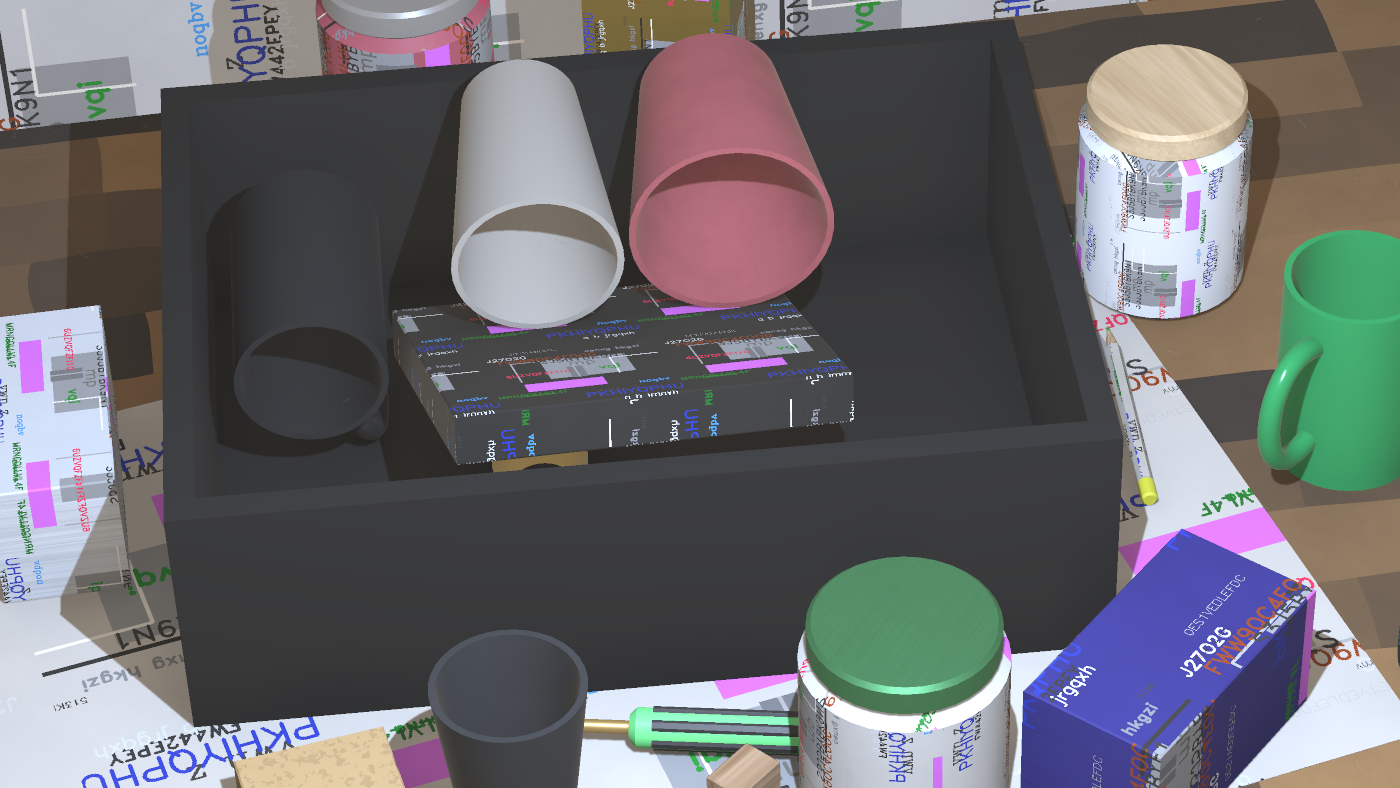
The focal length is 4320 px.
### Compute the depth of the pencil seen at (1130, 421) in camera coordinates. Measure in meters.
The camera is 1.98 m from the pencil seen at (1130, 421).

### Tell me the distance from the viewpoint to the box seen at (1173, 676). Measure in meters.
Close to 1.77 m.

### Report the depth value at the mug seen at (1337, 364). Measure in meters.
Around 1.91 m.

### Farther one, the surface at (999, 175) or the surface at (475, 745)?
It would be the surface at (999, 175).

